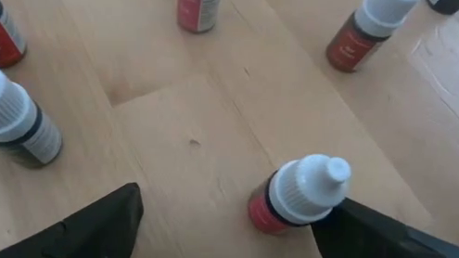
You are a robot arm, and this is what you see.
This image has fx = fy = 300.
If the white cap located at (309, 183) stays put and the white-capped bottle located at (5, 116) is nudged so they touch, which way is the white-capped bottle located at (5, 116) nudged, left or right, as the camera sees it? -> right
If you read the photo like a line of English text, does the reddish bottle located at (371, 24) come after or before the middle? -> after
A gripper sweeps horizontally across the image from the right edge to the left edge. Which does it pass first, the reddish bottle located at (371, 24) or the white-capped bottle located at (5, 116)? -> the reddish bottle
If a depth image from this camera shows near things brighter, would the white cap located at (309, 183) appear brighter than the reddish bottle located at (371, 24)? -> yes
